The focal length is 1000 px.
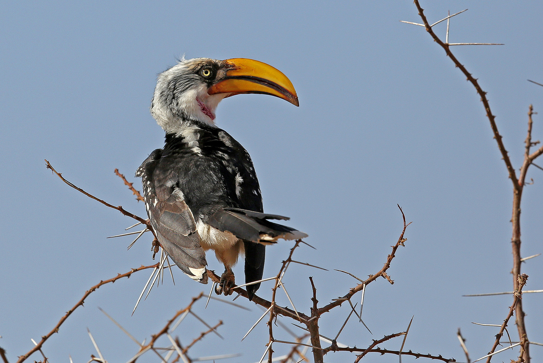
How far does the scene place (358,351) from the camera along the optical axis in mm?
5254

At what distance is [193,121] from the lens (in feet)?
28.9

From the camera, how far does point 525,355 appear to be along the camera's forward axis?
4320 millimetres

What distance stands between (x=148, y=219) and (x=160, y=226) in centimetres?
76

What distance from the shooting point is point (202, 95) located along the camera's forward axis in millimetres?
9164

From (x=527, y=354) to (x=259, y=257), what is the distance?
280 cm

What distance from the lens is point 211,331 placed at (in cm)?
337

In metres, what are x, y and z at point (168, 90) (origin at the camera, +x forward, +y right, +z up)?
(9.11, -0.94, 0.83)

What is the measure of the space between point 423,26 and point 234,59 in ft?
16.2

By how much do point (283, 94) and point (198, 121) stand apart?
0.79m

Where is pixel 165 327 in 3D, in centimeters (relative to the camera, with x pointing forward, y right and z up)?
(299, -32, -44)

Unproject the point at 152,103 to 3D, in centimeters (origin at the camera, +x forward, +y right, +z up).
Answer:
(941, -112, 73)

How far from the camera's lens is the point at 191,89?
9.05 meters

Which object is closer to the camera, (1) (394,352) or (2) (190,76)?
(1) (394,352)

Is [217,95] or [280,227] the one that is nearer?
[280,227]

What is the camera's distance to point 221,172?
7.40m

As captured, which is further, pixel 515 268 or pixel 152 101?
pixel 152 101

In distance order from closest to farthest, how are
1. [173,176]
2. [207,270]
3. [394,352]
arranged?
[394,352], [207,270], [173,176]

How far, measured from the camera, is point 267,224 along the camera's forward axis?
5582 mm

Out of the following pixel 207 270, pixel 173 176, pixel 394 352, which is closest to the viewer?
pixel 394 352

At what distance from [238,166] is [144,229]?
1.23 metres

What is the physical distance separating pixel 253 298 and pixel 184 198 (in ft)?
3.32

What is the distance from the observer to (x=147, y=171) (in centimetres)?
789
